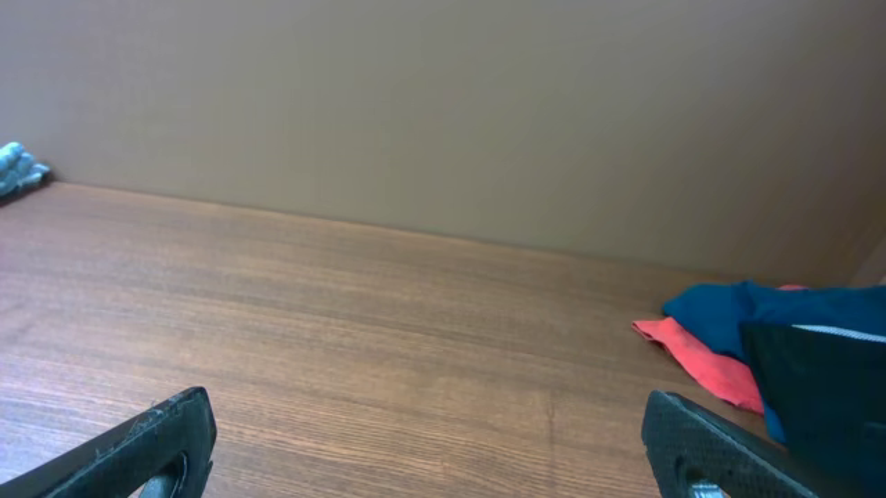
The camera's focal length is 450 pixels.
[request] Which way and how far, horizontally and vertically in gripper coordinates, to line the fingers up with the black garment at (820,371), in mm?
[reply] 296 right / 161 down
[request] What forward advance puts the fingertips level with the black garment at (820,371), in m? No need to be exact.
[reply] 0.21
